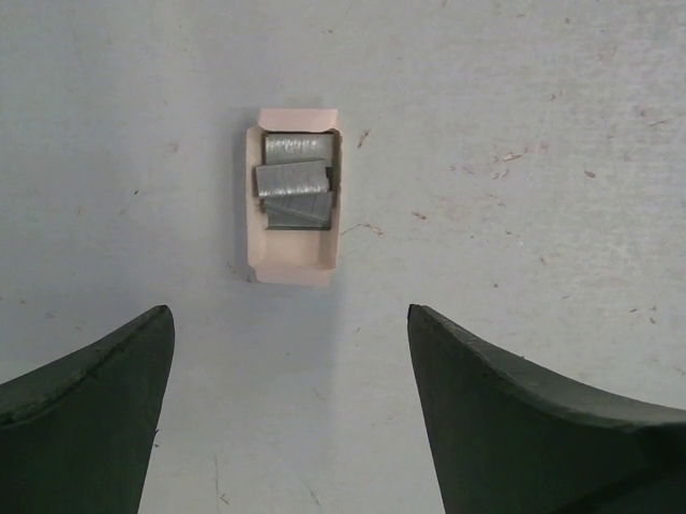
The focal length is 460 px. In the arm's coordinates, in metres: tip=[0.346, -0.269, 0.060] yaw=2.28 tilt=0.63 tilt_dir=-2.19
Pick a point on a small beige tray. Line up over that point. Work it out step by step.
Small beige tray: pixel (291, 254)
Going straight down, the gripper lands at: (307, 277)
Offset right in the image ≈ -0.008 m
Offset up in the image ≈ 0.007 m
Image right, in the arm's axes = (cos(yaw), sin(yaw)) = (cos(2.28), sin(2.28)) = (-0.651, 0.759)
Image up, in the arm's axes = (-sin(yaw), cos(yaw)) = (-0.759, -0.651)
Move = offset right × image right + offset up × image up = -0.008 × (-0.651, 0.759) + 0.007 × (-0.759, -0.651) = (0.000, -0.011) m
New position = tip + move = (0.346, -0.269) + (0.000, -0.011) = (0.346, -0.280) m
Distance to move = √(0.000² + (-0.011)²) = 0.011 m
Lined up to begin with (within 0.02 m)? 0.011 < 0.02, so yes
